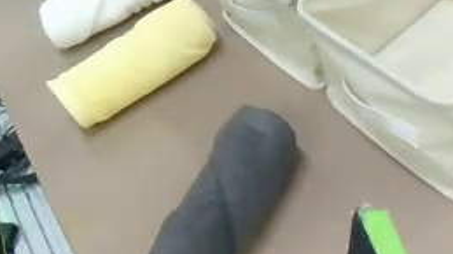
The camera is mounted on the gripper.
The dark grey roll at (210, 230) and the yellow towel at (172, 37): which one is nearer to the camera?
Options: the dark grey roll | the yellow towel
the dark grey roll
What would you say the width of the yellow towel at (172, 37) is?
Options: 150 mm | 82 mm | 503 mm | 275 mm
82 mm
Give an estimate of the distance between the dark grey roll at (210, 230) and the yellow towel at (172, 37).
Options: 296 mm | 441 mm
296 mm
